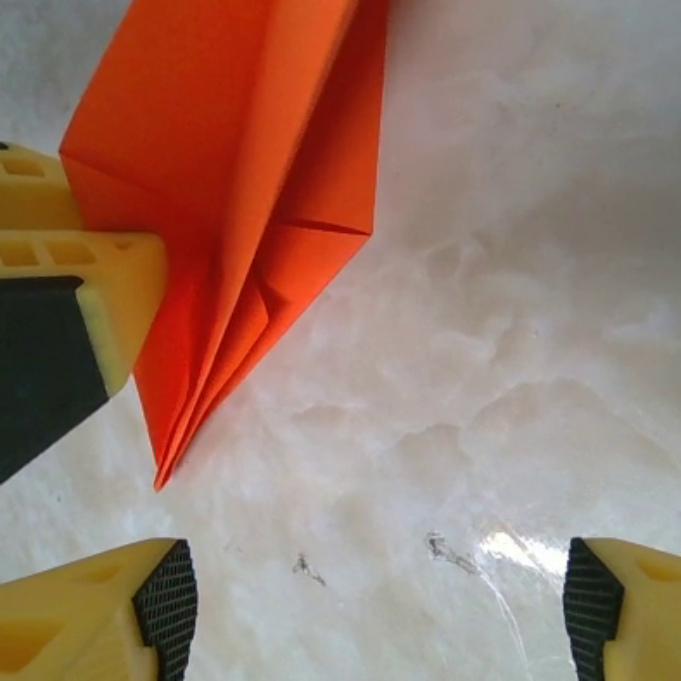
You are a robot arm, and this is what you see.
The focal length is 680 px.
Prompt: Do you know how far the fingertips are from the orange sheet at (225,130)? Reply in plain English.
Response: The straight-line distance between the gripper tips and the orange sheet is 114 millimetres.

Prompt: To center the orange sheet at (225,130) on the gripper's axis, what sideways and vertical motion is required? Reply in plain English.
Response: The sideways and vertical offset from the gripper's axis to the orange sheet at (225,130) is 37 millimetres left and 41 millimetres up.

